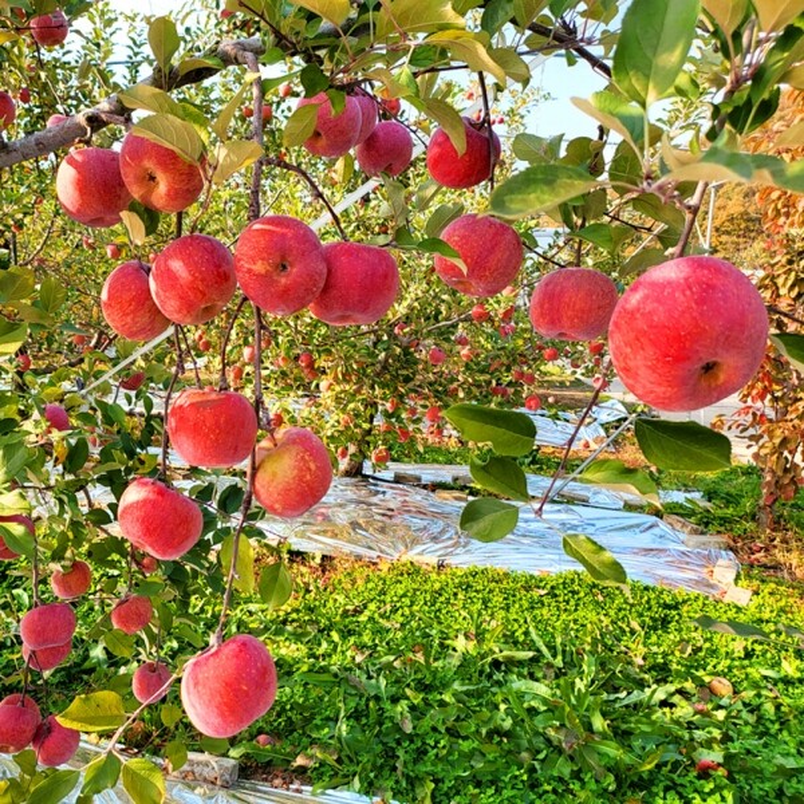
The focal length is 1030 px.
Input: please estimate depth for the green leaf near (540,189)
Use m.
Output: 0.701 metres
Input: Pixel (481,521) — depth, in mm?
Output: 993 millimetres
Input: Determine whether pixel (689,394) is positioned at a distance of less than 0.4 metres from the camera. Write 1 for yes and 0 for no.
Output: 0
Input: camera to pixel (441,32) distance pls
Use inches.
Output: 35.6 inches
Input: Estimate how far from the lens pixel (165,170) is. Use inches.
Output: 38.8 inches
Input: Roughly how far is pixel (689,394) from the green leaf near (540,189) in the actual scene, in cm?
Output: 22.5 centimetres
